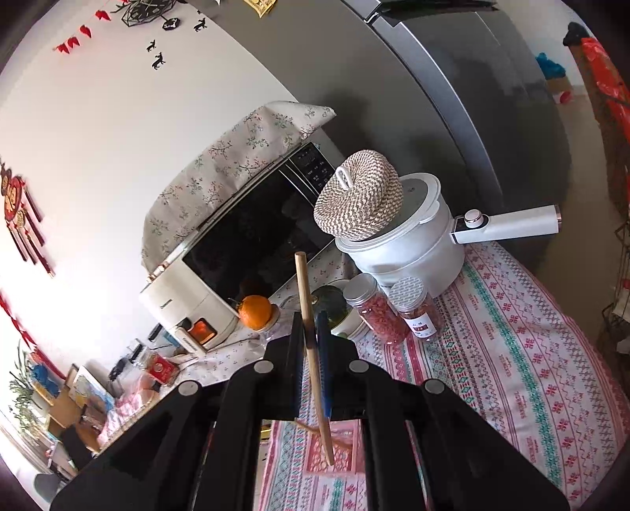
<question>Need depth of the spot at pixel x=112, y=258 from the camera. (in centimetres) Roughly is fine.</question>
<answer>79</answer>
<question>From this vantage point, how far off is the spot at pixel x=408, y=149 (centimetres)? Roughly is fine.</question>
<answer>55</answer>
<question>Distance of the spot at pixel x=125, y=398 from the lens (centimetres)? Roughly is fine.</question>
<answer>76</answer>
